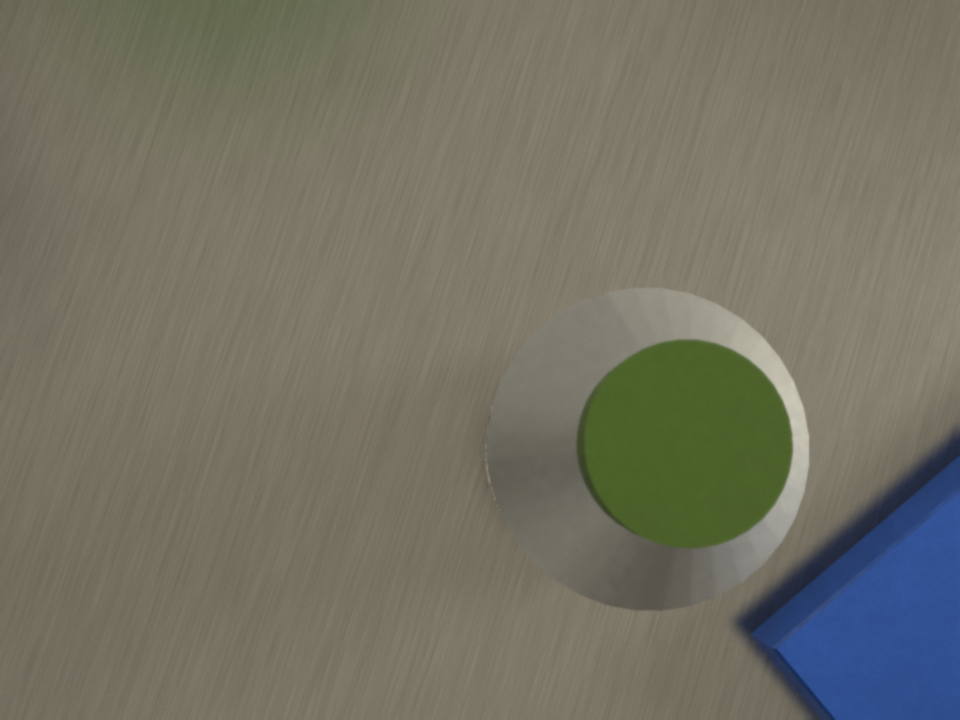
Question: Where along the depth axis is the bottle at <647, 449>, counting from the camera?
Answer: The depth is 16 centimeters.

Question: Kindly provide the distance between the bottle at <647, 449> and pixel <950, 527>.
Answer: Somewhere around 14 centimeters.

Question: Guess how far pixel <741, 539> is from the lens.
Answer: 18 centimeters or so.

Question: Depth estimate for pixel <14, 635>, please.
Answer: The depth is 28 centimeters.

